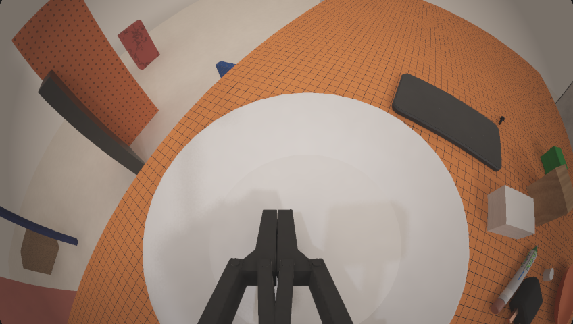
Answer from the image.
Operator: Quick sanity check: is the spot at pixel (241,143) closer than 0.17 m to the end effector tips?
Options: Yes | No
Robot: Yes
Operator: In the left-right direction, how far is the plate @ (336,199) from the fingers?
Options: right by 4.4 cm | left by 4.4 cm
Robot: right by 4.4 cm
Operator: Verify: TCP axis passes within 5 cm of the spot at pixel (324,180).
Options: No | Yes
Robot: Yes
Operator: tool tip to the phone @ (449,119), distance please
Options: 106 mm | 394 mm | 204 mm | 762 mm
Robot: 204 mm
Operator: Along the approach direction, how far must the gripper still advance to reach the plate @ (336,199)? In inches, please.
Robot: 0.7 in
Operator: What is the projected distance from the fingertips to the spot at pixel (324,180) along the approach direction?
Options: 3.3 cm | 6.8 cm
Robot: 3.3 cm
